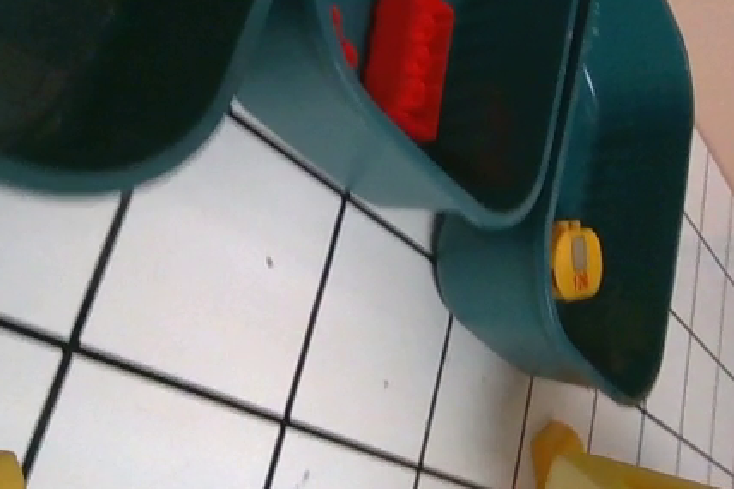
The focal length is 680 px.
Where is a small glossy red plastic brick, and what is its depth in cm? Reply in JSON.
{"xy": [412, 19], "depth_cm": 29.9}
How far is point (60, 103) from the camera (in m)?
0.208
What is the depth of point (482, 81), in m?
0.332
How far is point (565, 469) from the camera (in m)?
0.089
